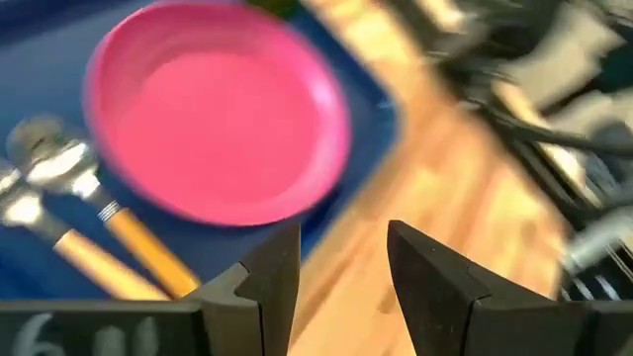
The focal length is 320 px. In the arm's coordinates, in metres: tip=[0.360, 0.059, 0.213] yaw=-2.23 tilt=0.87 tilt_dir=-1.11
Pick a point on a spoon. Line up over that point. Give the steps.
Spoon: pixel (59, 168)
Going straight down, the gripper lands at: (218, 288)
Gap right in the picture: about -0.142 m
Gap up in the picture: about 0.087 m
Picture right, in the arm's axes = (cos(yaw), sin(yaw)) = (cos(-2.23), sin(-2.23)) = (-0.612, -0.790)
Picture up, in the arm's axes = (-sin(yaw), cos(yaw)) = (0.790, -0.612)
Move = gap right * picture right + gap up * picture up = -0.142 * (-0.612, -0.790) + 0.087 * (0.790, -0.612) = (0.156, 0.059) m
New position = tip + move = (0.360, 0.059) + (0.156, 0.059) = (0.516, 0.118) m
Length of the move = sqrt(0.156^2 + 0.059^2) = 0.167 m
Lined up before moving (within 0.02 m)? 0.167 >= 0.02, so no
